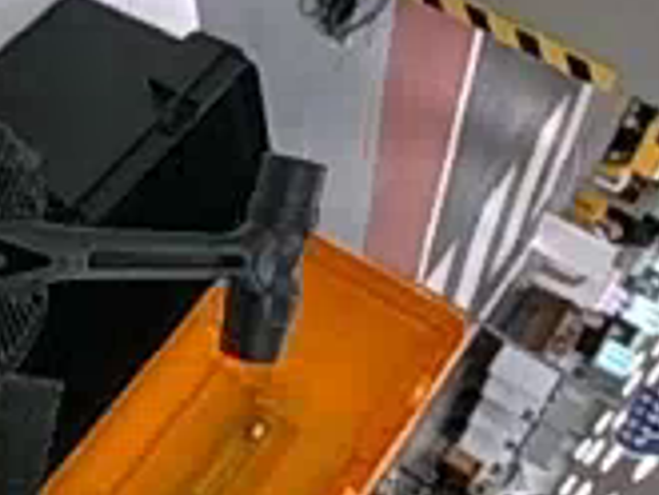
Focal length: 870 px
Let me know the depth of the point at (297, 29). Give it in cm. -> 249.9 cm, roughly.
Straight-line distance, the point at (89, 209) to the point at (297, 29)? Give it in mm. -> Around 2123 mm.
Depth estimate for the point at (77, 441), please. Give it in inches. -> Roughly 22.3 in.
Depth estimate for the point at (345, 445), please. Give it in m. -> Somewhere near 0.600 m.
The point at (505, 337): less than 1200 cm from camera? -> Yes
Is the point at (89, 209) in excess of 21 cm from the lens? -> Yes
